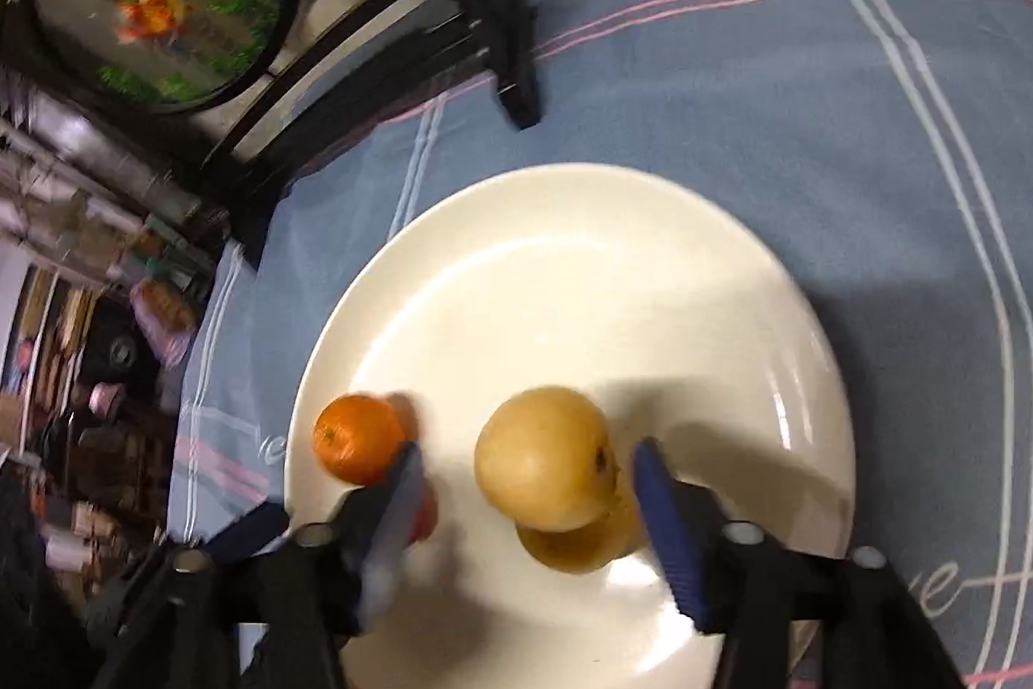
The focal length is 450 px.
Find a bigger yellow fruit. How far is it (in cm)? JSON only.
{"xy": [545, 468], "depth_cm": 10.4}
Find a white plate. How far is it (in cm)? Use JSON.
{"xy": [602, 281], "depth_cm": 17.4}
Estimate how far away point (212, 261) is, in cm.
158.1
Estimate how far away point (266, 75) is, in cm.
26.5
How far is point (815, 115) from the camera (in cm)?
14.5
